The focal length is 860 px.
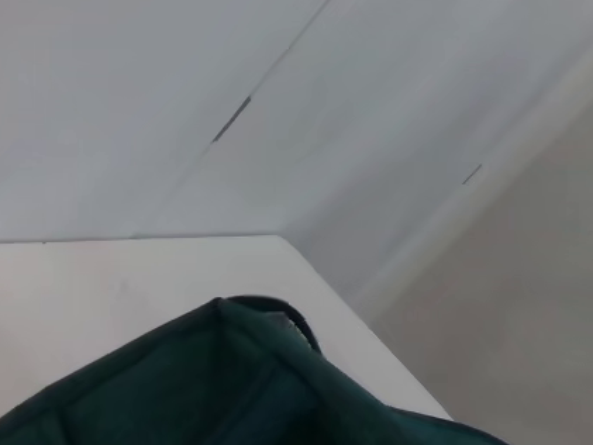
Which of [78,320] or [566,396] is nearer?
[78,320]

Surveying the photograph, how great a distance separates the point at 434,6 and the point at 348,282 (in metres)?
0.66

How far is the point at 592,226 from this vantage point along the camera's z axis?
1562 mm

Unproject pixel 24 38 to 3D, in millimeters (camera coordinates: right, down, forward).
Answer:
(-130, -88, 410)

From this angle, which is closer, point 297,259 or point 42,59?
point 42,59

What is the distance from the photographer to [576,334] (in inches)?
62.01

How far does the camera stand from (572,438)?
1584mm

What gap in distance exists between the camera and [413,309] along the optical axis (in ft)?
5.60

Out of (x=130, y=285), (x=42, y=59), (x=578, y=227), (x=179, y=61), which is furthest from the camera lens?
(x=578, y=227)

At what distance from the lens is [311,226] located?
0.95m

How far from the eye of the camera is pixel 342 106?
2.443ft

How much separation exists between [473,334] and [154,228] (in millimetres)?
1097

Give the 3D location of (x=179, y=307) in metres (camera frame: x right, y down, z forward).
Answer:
(-0.088, 0.064, 0.641)

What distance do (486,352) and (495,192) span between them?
309 millimetres

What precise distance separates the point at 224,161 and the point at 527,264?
3.511 feet

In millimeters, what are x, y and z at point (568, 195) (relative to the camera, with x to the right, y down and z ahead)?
(495, -50, 1581)

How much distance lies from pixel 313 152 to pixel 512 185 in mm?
929

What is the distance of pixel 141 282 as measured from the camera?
62.7 cm

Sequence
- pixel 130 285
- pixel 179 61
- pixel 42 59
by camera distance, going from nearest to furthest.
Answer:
pixel 42 59 → pixel 179 61 → pixel 130 285

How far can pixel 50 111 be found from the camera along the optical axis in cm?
46.7

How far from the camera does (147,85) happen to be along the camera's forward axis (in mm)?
512

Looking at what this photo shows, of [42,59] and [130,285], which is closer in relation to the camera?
[42,59]

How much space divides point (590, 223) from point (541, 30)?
2.223 ft
